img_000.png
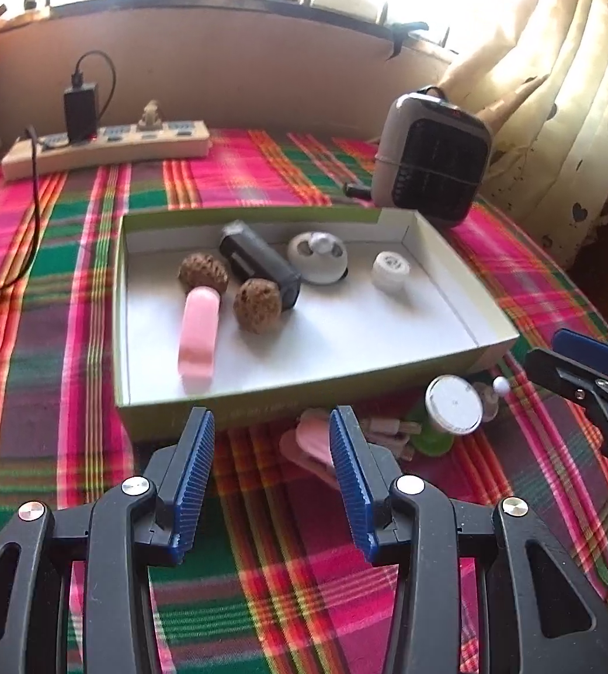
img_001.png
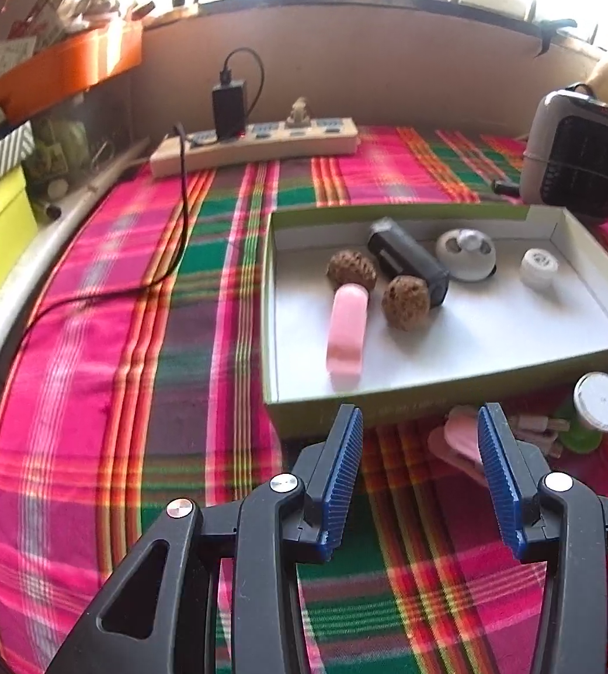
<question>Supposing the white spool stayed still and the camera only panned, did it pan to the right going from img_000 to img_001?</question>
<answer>no</answer>
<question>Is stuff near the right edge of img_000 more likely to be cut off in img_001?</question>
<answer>yes</answer>
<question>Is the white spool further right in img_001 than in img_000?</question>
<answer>yes</answer>
